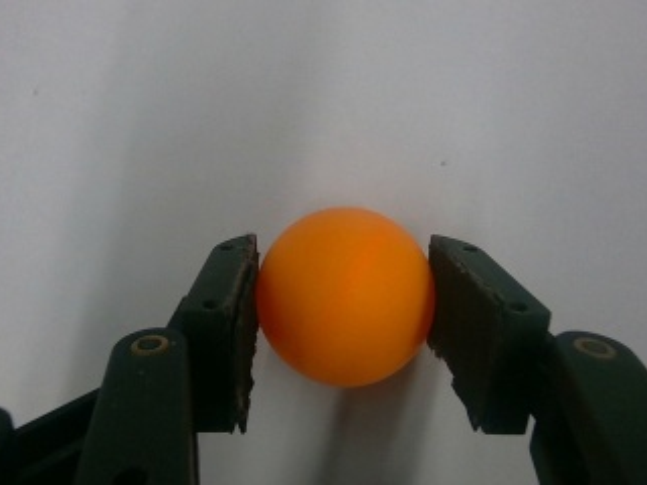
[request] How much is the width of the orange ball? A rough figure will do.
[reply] 34 mm
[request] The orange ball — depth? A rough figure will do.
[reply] 77 mm
